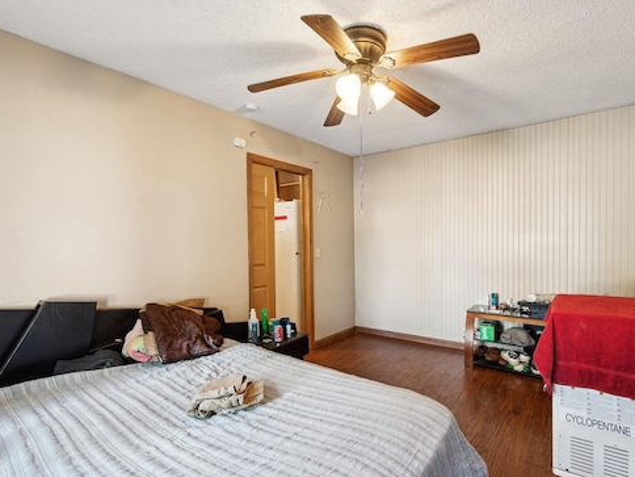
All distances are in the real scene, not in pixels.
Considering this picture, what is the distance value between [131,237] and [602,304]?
310cm

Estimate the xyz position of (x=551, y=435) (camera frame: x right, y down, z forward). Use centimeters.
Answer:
(157, 132, 195)

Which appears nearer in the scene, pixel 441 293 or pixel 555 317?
pixel 555 317

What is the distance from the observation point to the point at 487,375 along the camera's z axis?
2932 millimetres

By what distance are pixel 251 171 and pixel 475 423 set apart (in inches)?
113

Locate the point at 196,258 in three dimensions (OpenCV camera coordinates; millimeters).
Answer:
(-996, 172, 2733)

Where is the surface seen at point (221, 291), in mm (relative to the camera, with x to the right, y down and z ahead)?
(-842, 476, 2891)

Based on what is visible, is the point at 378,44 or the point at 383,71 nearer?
the point at 378,44

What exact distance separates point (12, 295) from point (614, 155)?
4.62 meters

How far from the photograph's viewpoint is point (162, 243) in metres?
2.52

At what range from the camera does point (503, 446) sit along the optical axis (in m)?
1.89

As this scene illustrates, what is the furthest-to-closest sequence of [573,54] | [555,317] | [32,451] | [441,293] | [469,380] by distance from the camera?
[441,293], [469,380], [573,54], [555,317], [32,451]

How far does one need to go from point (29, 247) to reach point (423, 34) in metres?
2.56

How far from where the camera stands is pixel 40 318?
6.21 ft

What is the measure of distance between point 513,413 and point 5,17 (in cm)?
399

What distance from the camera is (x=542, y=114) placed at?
9.55 feet

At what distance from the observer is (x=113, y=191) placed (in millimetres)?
2283

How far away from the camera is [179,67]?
2.27 metres

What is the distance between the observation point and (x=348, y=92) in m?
1.77

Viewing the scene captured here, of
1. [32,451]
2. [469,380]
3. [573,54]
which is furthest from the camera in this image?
[469,380]

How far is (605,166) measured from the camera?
110 inches

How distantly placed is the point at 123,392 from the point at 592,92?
3.78 meters

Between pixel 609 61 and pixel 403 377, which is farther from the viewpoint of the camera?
pixel 403 377
